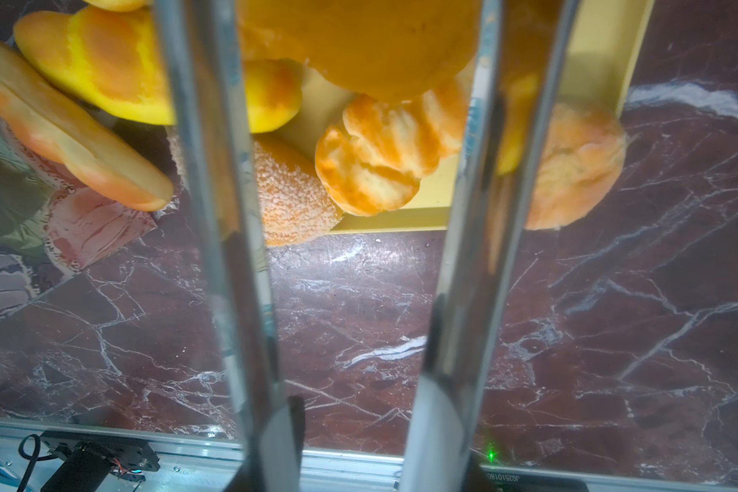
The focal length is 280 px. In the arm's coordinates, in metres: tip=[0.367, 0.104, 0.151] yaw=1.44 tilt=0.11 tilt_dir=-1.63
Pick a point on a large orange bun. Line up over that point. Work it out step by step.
Large orange bun: pixel (374, 39)
Going straight down, the gripper lands at: (380, 230)
Gap right in the picture ≈ 0.000 m
Gap up in the picture ≈ 0.103 m
Picture right, in the arm's axes = (cos(yaw), sin(yaw)) = (cos(1.44), sin(1.44)) = (0.130, 0.991)
Picture up, in the arm's axes = (-sin(yaw), cos(yaw)) = (-0.991, 0.130)
Move = gap right × picture right + gap up × picture up = 0.000 × (0.130, 0.991) + 0.103 × (-0.991, 0.130) = (-0.102, 0.013) m
Goal = tip + move = (0.367, 0.104) + (-0.102, 0.013) = (0.265, 0.117) m
Length of the move = √((-0.102)² + 0.013²) = 0.103 m
Lined up already (within 0.02 m)? 0.103 ≥ 0.02, so no
